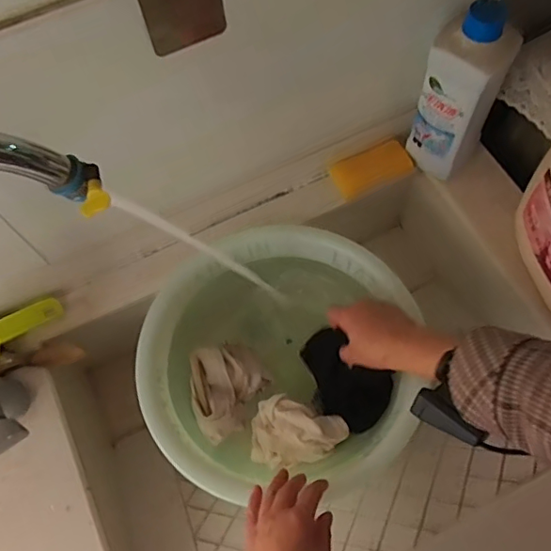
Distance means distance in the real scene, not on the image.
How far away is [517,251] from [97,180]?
498 mm

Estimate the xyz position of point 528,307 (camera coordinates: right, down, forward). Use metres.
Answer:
(0.299, 0.038, 0.621)

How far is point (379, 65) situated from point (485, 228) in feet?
0.774

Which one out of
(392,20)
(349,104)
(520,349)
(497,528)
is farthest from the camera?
(349,104)

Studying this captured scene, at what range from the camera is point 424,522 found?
0.563m

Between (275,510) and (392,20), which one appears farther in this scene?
(392,20)

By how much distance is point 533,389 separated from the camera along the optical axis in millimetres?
398

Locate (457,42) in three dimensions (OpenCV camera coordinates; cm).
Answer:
(18.3, -23.4, 52.9)

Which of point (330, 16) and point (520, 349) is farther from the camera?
point (330, 16)

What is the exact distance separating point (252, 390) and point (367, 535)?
210 mm

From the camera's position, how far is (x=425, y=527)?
1.838ft

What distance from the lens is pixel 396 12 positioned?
0.591m

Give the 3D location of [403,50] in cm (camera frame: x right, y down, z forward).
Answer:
(14.9, -26.1, 61.0)

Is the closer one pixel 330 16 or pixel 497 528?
pixel 497 528

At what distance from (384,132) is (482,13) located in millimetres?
187

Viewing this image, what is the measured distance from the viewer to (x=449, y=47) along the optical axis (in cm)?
53.5

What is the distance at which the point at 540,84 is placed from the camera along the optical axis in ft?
1.994

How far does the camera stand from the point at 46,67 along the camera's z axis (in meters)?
0.697

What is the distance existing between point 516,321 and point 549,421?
296 millimetres

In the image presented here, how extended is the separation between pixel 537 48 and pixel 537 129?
9.2 centimetres

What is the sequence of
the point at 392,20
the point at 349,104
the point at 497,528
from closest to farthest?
the point at 497,528, the point at 392,20, the point at 349,104

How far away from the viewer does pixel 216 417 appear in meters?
0.629

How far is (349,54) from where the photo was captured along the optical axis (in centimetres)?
63.6
